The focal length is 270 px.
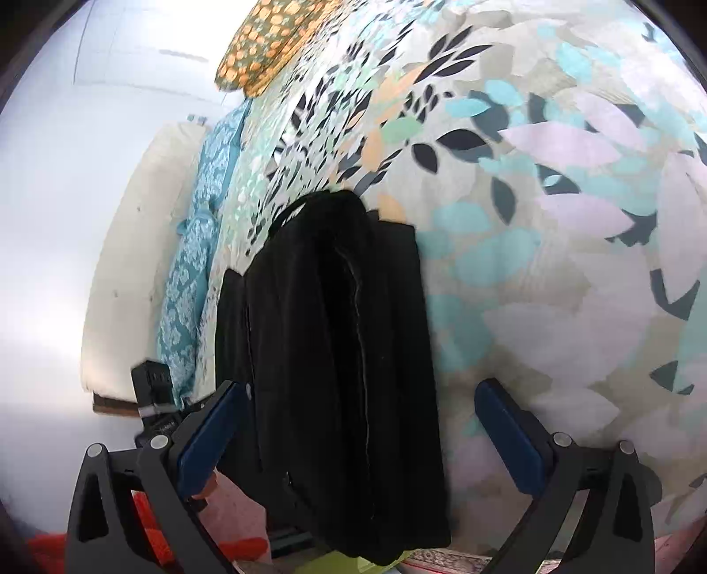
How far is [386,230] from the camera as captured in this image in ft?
0.46

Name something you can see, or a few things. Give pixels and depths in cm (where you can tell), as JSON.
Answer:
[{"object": "blue patterned pillow", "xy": [199, 247], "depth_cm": 81.9}, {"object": "orange-patterned pillow", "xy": [270, 49]}, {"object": "pants", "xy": [345, 353]}]

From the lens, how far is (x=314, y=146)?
31.5 centimetres

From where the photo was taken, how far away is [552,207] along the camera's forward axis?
0.269 ft

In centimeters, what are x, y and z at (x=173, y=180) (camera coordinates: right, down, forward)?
(-97.1, -65.2, 109.4)

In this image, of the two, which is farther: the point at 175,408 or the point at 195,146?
the point at 195,146

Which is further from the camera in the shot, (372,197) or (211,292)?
(211,292)

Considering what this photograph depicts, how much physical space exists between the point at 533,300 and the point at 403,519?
0.346ft

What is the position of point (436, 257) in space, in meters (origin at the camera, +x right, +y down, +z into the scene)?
(0.040, -0.023, 0.130)

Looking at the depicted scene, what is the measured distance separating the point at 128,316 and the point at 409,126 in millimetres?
1202

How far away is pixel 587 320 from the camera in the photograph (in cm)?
6.7

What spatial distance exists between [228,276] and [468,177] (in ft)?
1.01

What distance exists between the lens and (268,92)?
836mm

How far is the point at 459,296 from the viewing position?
0.376ft

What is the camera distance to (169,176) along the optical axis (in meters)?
1.08

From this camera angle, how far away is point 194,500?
236 millimetres

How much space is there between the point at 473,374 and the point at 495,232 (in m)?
0.06
